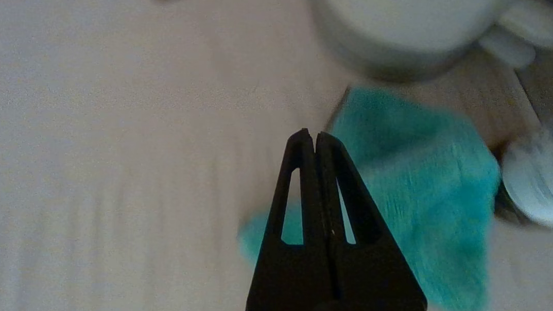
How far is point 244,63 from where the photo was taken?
10.64 inches

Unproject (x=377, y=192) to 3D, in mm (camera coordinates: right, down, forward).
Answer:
(61, 22, 197)

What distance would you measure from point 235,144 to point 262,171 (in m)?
0.030

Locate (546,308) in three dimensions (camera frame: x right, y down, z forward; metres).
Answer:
(0.175, 0.099, 0.204)

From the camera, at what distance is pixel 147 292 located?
0.232 metres

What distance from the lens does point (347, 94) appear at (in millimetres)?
256

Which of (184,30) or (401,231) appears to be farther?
(184,30)

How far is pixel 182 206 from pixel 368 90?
160 millimetres

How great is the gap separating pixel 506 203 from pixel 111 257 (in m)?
0.268

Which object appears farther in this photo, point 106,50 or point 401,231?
point 106,50

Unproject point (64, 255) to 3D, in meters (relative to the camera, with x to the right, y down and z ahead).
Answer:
(-0.151, 0.072, 0.241)

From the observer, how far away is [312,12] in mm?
276

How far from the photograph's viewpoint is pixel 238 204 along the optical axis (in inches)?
9.62

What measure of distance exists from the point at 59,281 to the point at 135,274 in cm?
5.4

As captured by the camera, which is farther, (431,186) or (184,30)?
(184,30)

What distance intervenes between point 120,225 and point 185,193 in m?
0.051

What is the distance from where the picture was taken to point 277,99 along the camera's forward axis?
0.261m

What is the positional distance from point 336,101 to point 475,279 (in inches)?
6.07

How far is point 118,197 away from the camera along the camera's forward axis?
24.9cm

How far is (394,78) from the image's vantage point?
24.4 cm

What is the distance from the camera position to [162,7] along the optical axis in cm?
28.3
